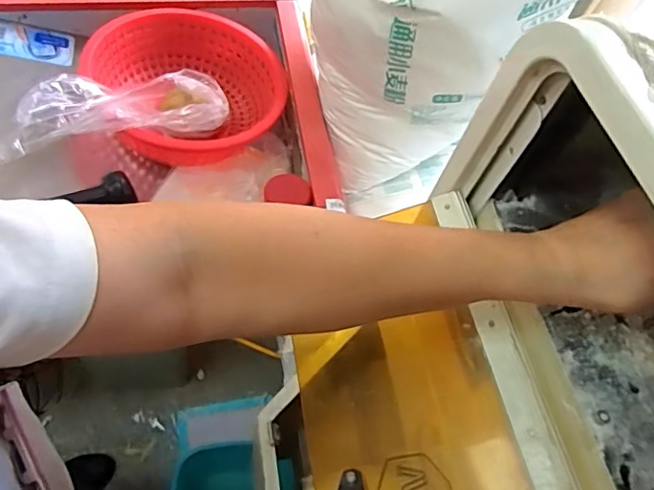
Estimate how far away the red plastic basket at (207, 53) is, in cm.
90.9
